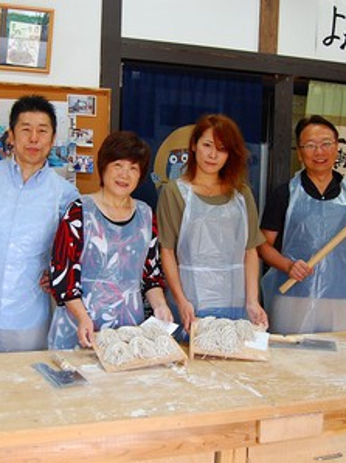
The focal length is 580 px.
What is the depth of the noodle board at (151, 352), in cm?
181.2
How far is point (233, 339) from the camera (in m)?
1.94
